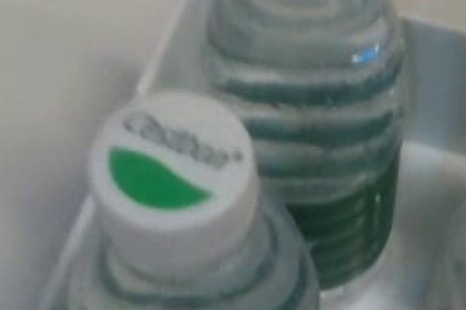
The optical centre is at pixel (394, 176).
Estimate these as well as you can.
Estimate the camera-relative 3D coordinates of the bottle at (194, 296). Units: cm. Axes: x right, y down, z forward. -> (-4.1, 2.5, 22.7)
